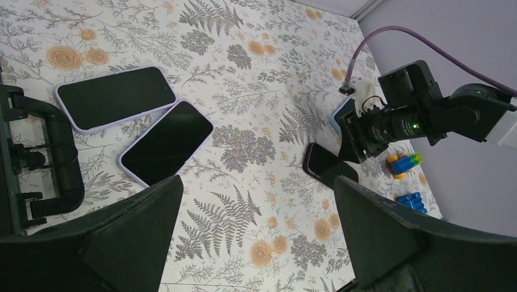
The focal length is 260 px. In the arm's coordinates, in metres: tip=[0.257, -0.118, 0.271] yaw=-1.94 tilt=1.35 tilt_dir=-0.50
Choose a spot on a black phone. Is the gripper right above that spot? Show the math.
Black phone: at (324, 166)
Going straight down, the gripper lands at: (156, 232)
Error right in the picture ≈ 0.316 m
Error up in the picture ≈ 0.157 m
Picture right, in the arm's axes = (cos(yaw), sin(yaw)) = (cos(-1.94), sin(-1.94)) = (-0.361, -0.933)
Picture up, in the arm's axes = (-sin(yaw), cos(yaw)) = (0.933, -0.361)
Move = error right × picture right + error up × picture up = 0.316 × (-0.361, -0.933) + 0.157 × (0.933, -0.361) = (0.032, -0.352) m
New position = tip + move = (0.257, -0.118) + (0.032, -0.352) = (0.289, -0.470) m
Length of the move = √(0.032² + (-0.352)²) = 0.353 m
Lined up (within 0.02 m)? 0.353 ≥ 0.02, so no
